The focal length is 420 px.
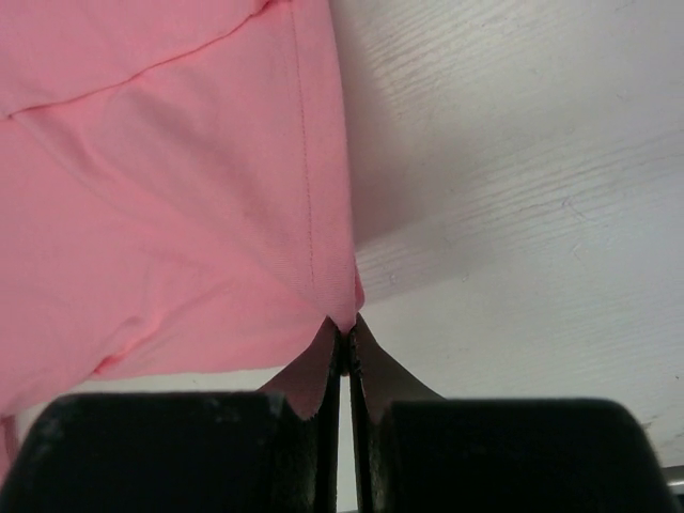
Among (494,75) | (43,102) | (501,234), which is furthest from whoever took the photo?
(43,102)

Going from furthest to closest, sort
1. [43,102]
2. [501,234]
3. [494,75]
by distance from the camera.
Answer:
[43,102]
[501,234]
[494,75]

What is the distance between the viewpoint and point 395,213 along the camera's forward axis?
0.221m

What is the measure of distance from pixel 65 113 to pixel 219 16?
4.39 inches

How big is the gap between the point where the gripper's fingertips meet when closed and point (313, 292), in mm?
85

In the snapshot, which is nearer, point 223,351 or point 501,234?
point 501,234

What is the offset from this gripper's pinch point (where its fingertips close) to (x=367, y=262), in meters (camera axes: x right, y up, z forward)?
(0.011, 0.018, 0.085)

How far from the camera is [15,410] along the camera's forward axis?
0.337 metres

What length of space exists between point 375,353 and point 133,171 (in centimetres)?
19.2

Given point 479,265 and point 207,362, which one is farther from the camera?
point 207,362

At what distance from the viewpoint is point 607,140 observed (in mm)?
189

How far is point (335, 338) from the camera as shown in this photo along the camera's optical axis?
119 millimetres

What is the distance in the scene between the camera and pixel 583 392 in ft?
0.762

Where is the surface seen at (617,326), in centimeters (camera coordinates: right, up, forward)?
(13.8, -3.3, 21.6)

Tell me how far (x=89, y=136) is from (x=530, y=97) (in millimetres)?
232

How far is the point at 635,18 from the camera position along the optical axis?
172 millimetres

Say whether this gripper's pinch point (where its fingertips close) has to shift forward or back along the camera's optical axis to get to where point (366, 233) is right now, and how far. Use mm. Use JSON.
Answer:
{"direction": "forward", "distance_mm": 79}

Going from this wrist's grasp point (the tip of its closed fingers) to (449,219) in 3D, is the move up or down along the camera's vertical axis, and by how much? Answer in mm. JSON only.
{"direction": "up", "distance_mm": 40}

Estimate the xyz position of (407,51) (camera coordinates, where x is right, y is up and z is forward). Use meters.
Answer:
(0.027, 0.098, 0.194)

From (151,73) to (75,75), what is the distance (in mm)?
50

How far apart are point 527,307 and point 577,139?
0.285 feet

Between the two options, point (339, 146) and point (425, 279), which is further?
point (425, 279)

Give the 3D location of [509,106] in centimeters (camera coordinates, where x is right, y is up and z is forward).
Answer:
(7.3, 7.2, 19.3)

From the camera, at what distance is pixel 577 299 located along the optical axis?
21.6cm

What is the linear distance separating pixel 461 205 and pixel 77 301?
0.849 feet

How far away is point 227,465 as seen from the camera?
0.031 m

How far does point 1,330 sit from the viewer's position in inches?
12.22
